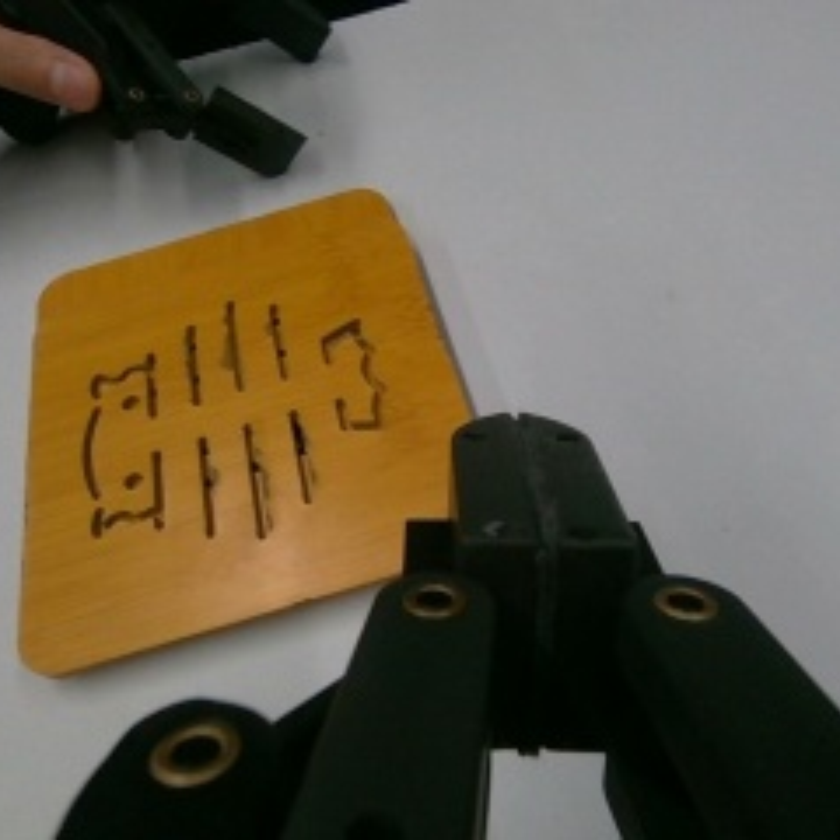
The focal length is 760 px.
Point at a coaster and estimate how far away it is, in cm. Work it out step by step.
Pixel: (250, 404)
Opposite edges: (30, 485), (449, 360)
Size in pixels = √((449 - 30)² + (485 - 360)²) = 437 px
Real size ≈ 13.8 cm
Distance = focal length · real size / size in pixels = 760 · 13.8 / 437 = 24.0 cm
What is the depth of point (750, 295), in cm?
25.8
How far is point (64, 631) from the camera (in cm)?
21.1
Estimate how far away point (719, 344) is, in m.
0.25
